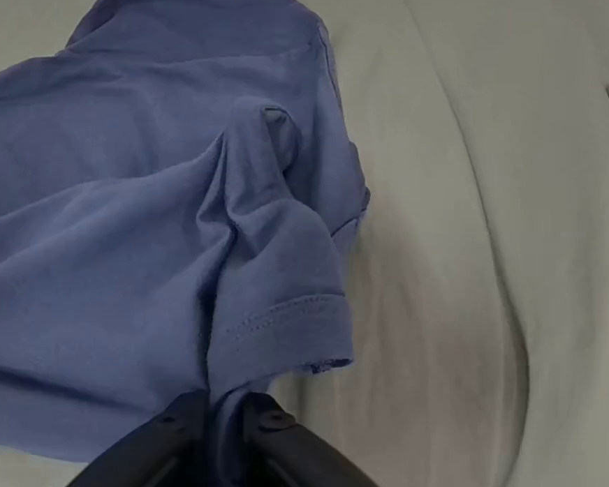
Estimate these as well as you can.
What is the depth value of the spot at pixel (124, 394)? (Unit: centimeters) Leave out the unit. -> 14.5
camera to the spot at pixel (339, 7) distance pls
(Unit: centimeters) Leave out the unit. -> 27.6
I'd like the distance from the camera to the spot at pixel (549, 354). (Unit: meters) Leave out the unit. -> 0.148
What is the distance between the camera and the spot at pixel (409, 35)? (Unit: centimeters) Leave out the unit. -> 25.2
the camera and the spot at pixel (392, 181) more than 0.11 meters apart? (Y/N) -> Y.
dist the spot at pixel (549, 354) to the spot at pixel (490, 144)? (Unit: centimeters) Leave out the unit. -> 11.3
